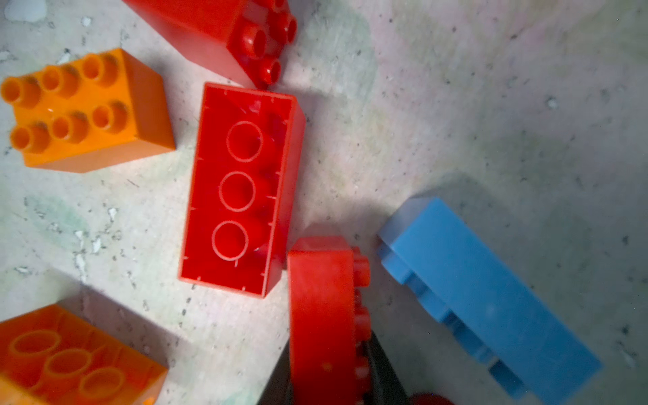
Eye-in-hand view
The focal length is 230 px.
<question>Which object lies further away from the lens, the spot at pixel (354, 170) or the red lego @ (326, 308)?</question>
<answer>The spot at pixel (354, 170).</answer>
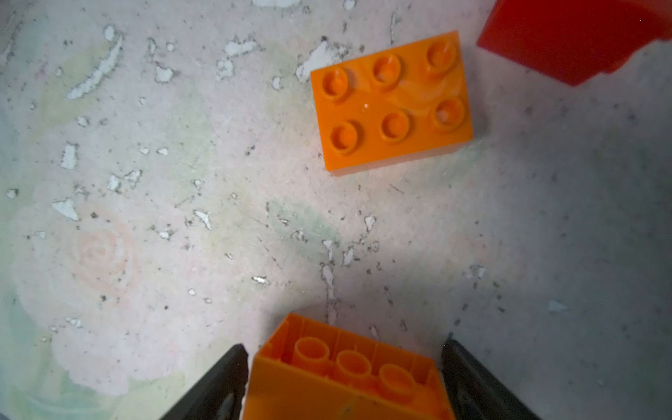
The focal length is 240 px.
<question>Which object lies further away from the lens, the six-stud orange brick @ (393, 105) or the spot at pixel (131, 257)?</question>
<answer>The spot at pixel (131, 257).</answer>
